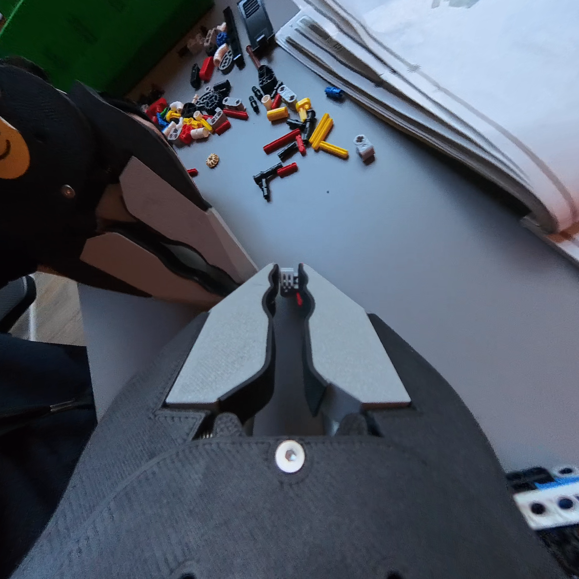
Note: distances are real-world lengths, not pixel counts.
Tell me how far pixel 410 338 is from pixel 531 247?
0.068 m

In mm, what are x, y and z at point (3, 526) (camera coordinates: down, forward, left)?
(184, 189, 222)

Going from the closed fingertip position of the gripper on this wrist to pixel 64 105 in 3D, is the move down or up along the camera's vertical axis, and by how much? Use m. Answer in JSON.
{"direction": "up", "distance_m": 0.065}

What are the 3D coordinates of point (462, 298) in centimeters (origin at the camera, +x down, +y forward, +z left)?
(0.4, 11.9, -8.5)

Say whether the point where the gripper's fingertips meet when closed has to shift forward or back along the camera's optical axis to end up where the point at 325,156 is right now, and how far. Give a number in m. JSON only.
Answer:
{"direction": "forward", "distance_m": 0.019}

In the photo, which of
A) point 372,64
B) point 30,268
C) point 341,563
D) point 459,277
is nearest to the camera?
point 341,563

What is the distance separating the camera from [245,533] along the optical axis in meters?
0.040

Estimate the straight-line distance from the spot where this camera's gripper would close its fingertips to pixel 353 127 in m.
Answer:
0.108

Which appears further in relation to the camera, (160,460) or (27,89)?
(27,89)

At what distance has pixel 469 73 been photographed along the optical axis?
121 mm

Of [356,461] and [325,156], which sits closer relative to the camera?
[356,461]

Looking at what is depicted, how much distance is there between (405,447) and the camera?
55 millimetres

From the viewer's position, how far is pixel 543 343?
4.06 inches

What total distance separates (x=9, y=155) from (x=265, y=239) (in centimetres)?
13.0

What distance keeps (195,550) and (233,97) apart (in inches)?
11.61

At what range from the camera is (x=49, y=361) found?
0.948ft

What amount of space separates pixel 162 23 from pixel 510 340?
0.439 m

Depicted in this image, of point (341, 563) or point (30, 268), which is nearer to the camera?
point (341, 563)

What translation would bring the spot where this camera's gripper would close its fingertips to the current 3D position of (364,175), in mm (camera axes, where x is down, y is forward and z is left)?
(-59, 3, -49)

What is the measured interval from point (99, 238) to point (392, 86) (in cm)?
18.2

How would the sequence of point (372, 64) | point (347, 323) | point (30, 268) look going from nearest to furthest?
point (347, 323) → point (372, 64) → point (30, 268)

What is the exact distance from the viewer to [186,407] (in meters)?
0.063

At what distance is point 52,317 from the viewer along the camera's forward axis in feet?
5.441

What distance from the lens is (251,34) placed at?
0.765ft

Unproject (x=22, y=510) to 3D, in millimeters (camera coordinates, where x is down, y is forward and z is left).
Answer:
(182, 200, 220)

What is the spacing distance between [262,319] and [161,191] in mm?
87

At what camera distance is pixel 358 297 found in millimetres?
140
